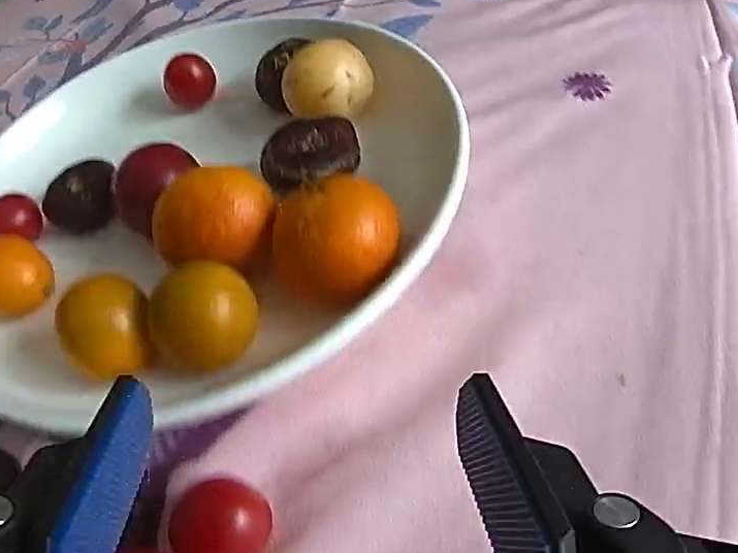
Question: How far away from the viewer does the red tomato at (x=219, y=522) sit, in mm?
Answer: 162mm

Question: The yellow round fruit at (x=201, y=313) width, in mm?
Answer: 37mm

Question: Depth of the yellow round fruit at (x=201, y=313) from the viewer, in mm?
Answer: 200mm

